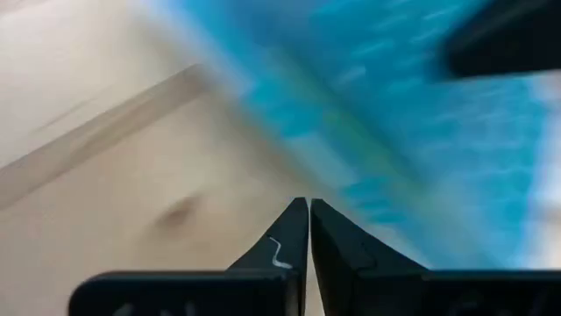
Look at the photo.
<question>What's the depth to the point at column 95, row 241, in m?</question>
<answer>Depth: 0.107 m.</answer>
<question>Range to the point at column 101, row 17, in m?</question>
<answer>Roughly 0.126 m from the viewpoint.</answer>
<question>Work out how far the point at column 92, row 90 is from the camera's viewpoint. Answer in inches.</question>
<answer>Its depth is about 4.6 in.</answer>
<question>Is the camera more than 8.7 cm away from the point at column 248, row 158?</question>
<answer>yes</answer>
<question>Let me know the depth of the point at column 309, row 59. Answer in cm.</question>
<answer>The depth is 14.1 cm.</answer>
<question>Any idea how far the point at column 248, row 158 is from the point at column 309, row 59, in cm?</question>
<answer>About 5.8 cm.</answer>
